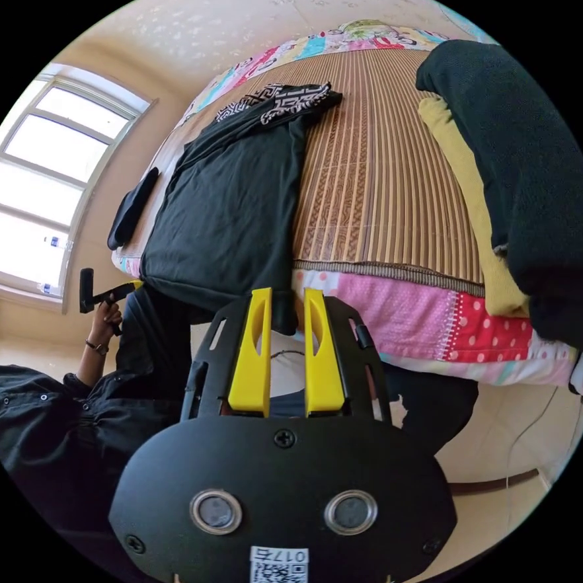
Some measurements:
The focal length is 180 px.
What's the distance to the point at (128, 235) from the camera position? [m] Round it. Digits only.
0.60

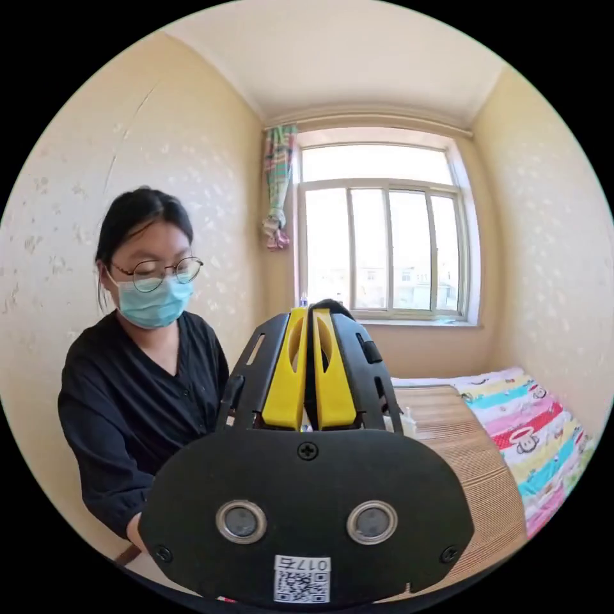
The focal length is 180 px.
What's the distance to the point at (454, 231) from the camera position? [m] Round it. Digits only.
1.53

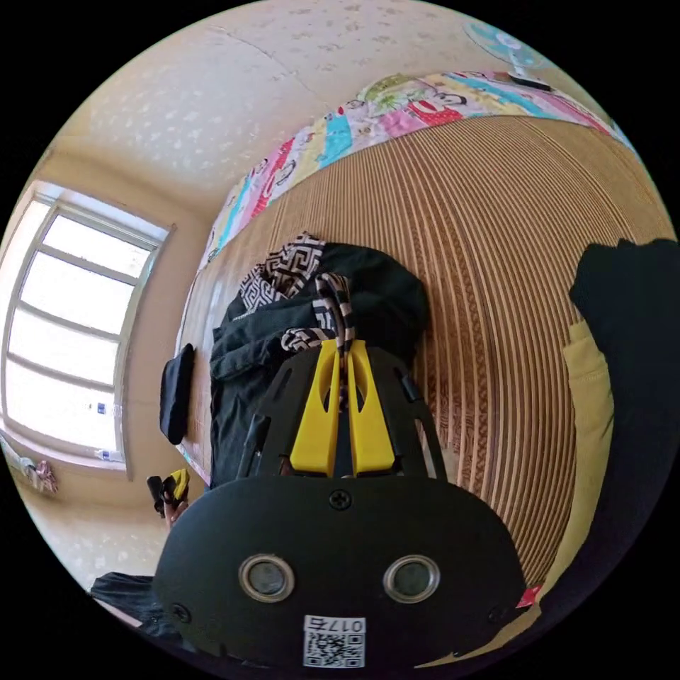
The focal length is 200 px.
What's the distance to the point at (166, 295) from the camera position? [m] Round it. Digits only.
1.16

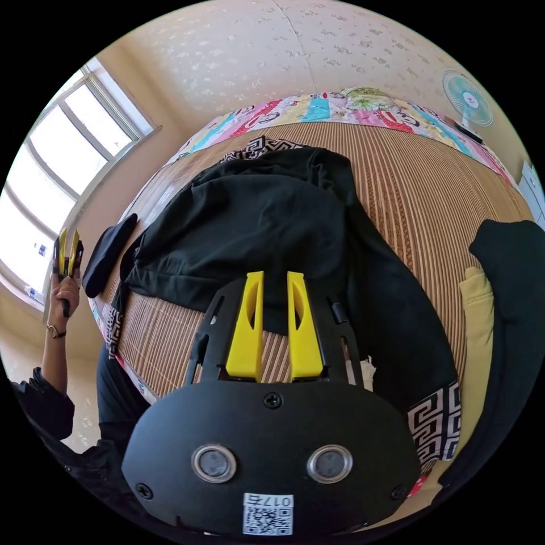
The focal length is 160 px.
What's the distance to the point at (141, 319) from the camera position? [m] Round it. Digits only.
0.27

